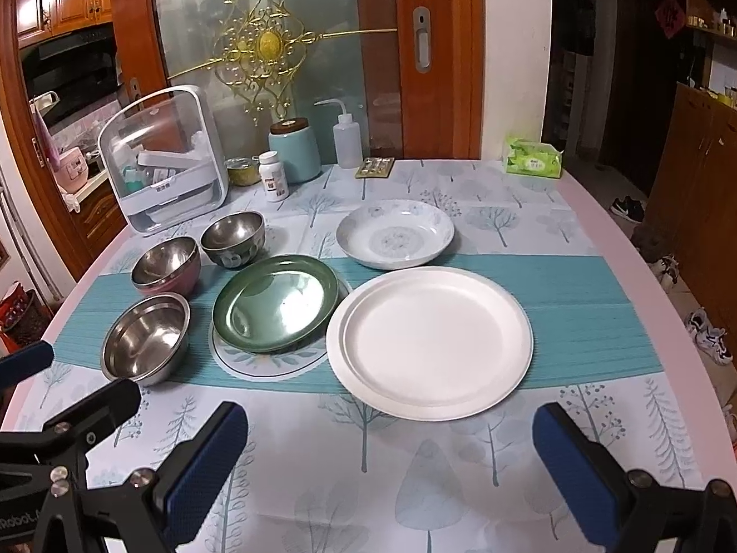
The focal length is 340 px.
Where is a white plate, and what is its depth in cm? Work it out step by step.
Pixel: (430, 342)
Edge pixels: (327, 344), (533, 344)
Apparent size = 533 - 327 = 206 px
True size ≈ 22.5 cm
Distance = focal length · true size / apparent size = 340 · 22.5 / 206 = 37.1 cm
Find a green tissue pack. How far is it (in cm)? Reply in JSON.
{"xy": [526, 157], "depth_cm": 68.2}
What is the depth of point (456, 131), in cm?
72.6
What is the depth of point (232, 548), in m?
0.23
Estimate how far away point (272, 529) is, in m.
0.24
